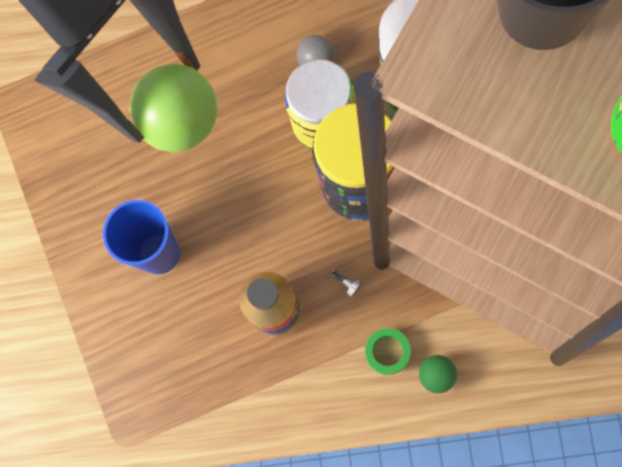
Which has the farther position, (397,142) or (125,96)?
(125,96)

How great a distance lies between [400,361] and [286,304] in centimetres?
14.2

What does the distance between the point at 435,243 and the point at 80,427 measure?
0.436 metres

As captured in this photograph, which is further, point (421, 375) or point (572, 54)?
point (421, 375)

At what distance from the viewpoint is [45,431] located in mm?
1125

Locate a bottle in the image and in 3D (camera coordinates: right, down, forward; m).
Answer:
(270, 304), at (-0.039, 0.068, 1.015)

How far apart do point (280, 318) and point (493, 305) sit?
0.230m

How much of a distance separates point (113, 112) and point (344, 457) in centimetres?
132.4

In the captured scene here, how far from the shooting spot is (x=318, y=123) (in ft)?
3.520

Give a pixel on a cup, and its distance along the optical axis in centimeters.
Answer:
(141, 237), 114.2 centimeters

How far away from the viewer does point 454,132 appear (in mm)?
606

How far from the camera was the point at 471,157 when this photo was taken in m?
0.733

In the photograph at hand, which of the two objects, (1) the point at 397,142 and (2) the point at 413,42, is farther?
(1) the point at 397,142

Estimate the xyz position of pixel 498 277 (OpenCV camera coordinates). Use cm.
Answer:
(17.4, 4.1, 97.7)

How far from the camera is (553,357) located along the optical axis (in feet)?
3.527

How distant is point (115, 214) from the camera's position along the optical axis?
1.060 meters

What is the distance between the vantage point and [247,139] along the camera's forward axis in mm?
1176

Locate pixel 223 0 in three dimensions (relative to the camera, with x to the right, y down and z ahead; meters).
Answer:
(-0.102, -0.270, 1.215)

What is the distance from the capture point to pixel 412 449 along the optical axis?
77.34 inches
